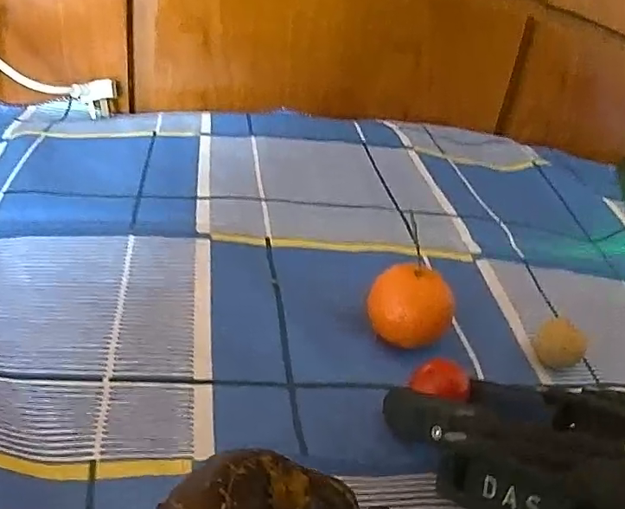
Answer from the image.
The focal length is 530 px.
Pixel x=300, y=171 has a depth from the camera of 39 centimetres.
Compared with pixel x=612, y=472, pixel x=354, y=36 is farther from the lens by 38 centimetres.
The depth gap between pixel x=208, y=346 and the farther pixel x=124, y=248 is 5 centimetres.
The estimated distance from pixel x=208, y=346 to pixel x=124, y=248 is 9 centimetres.
